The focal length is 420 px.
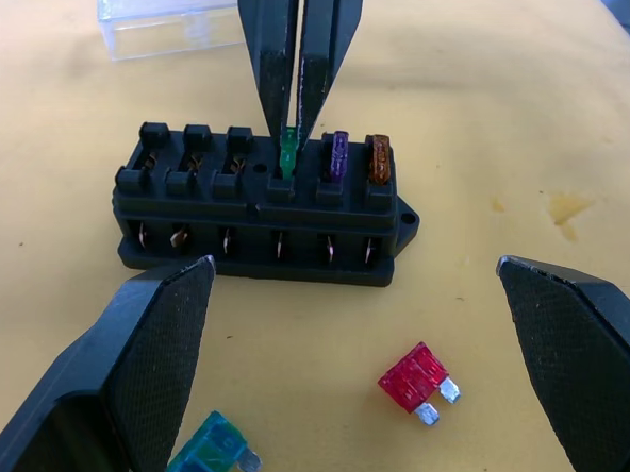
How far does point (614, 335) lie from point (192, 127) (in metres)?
0.14

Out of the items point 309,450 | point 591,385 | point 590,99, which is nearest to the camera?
point 591,385

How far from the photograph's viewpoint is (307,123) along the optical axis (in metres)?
0.14

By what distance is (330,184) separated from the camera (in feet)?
0.44

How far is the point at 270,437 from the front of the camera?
119 millimetres

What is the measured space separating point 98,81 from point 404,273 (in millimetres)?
193

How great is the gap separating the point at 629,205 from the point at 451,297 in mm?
90

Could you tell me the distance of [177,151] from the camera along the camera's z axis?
0.15 m

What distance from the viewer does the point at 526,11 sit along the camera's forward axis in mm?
274

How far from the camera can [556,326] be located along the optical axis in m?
0.08

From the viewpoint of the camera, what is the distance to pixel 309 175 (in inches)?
5.62

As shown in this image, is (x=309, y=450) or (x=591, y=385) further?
(x=309, y=450)

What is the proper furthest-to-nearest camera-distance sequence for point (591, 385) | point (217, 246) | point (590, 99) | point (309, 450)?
point (590, 99) → point (217, 246) → point (309, 450) → point (591, 385)

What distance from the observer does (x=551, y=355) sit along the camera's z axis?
81 mm

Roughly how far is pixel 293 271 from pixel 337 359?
33 millimetres

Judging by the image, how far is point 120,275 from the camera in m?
0.16

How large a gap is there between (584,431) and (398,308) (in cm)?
7.5

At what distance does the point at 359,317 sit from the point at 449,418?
0.04 m

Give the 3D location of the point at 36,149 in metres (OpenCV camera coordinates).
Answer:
(-0.128, -0.040, 0.193)

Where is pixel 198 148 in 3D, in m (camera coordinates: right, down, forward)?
(-0.042, -0.032, 0.152)

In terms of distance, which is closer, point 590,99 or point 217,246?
point 217,246

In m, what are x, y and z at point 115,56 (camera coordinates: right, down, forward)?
(-0.114, -0.102, 0.238)

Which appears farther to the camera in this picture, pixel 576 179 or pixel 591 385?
pixel 576 179
